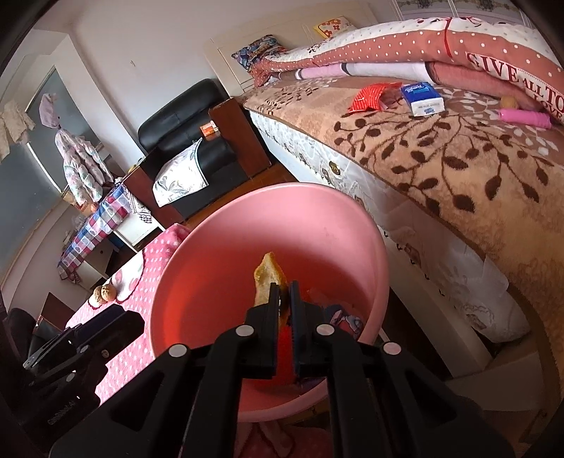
Q1. what is distance of the red wrapper located at x=370, y=97 to the camera
Use cm.
A1. Approximately 28.3 centimeters

Q2. Estimate how far the red wrapper located at x=370, y=97 lies from the blue tissue pack located at x=421, y=99 in the physical scene. Use cm.
A2. Approximately 9.2 centimeters

Q3. which is deeper the blue tissue pack located at x=421, y=99 or the point at x=423, y=290
A3. The point at x=423, y=290

Q4. what's the real distance the pink bin located at x=247, y=197 to the point at x=170, y=193
Use cm.
A4. Approximately 122.3 centimeters

Q5. Work out how far the point at x=201, y=83 is from the camera's viewpoint. Use cm.
A5. Approximately 140.2 centimeters

Q6. For my depth test, please say which of the pink bin located at x=247, y=197 and the point at x=106, y=276 is the farther object.
A6. The point at x=106, y=276

